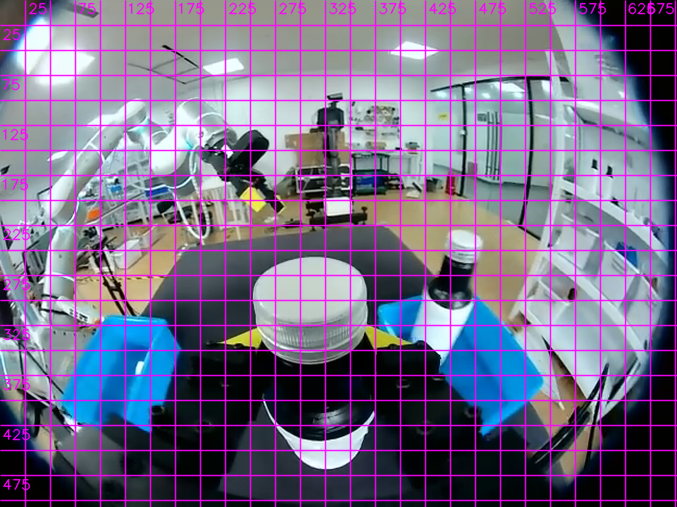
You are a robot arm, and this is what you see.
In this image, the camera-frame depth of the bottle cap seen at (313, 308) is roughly 7 cm.
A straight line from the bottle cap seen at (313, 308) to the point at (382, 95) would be 478 cm long.
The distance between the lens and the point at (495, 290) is 140 cm.
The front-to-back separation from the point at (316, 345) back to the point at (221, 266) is 48 cm.
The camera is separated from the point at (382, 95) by 360 cm.
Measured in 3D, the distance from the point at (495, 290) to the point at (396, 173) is 338 cm.
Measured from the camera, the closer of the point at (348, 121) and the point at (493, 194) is the point at (493, 194).
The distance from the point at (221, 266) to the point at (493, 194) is 402 cm.
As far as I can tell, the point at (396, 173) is 423 cm from the camera.
